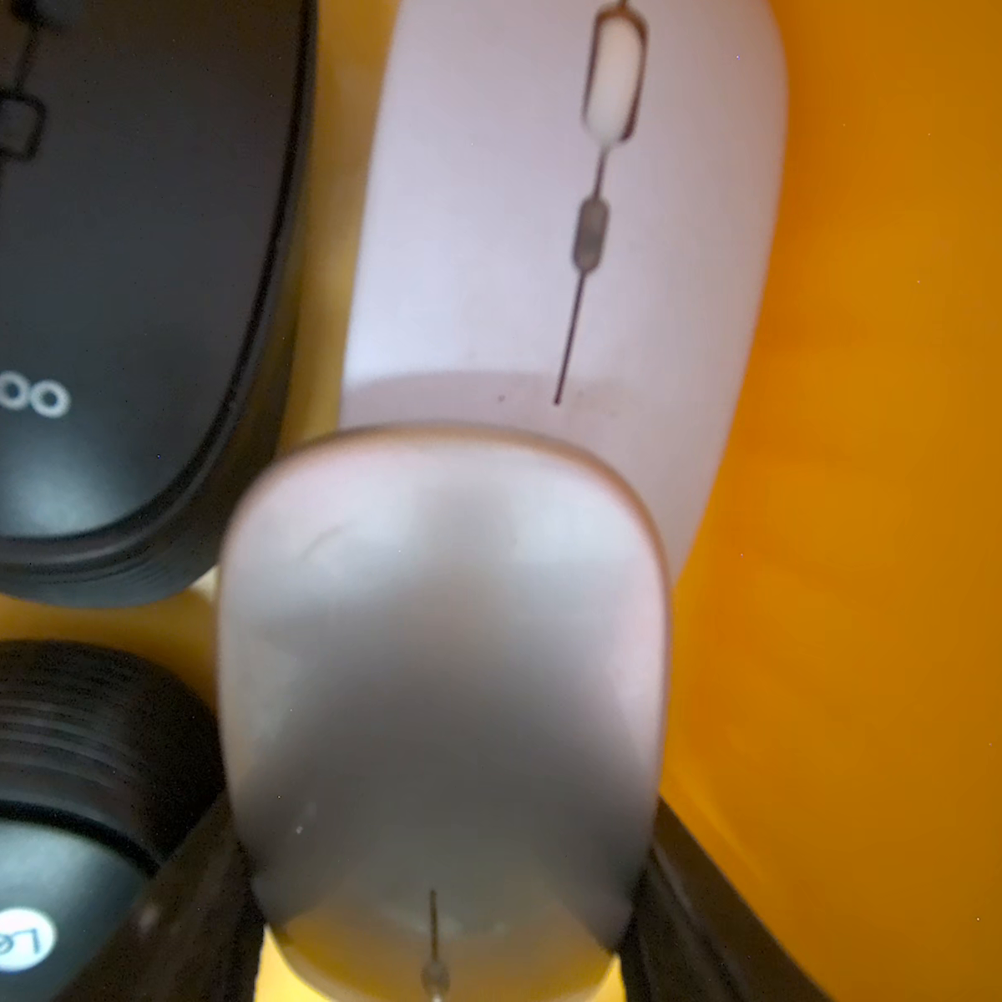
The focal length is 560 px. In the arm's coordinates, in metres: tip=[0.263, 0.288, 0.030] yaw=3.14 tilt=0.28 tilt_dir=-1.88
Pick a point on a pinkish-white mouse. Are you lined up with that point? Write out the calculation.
Pinkish-white mouse: pixel (561, 215)
Spot straight below the gripper: (457, 820)
Error right in the picture ≈ 0.013 m
Error up in the picture ≈ 0.087 m
Picture right, in the arm's axes = (cos(yaw), sin(yaw)) = (cos(3.14), sin(3.14)) = (-1.000, 0.002)
Picture up, in the arm's axes = (-sin(yaw), cos(yaw)) = (-0.002, -1.000)
Move = error right * picture right + error up * picture up = 0.013 * (-1.000, 0.002) + 0.087 * (-0.002, -1.000) = (-0.013, -0.087) m
New position = tip + move = (0.263, 0.288) + (-0.013, -0.087) = (0.250, 0.201) m
Length of the move = sqrt((-0.013)^2 + (-0.087)^2) = 0.088 m
Lined up (within 0.02 m)? 0.088 >= 0.02, so no
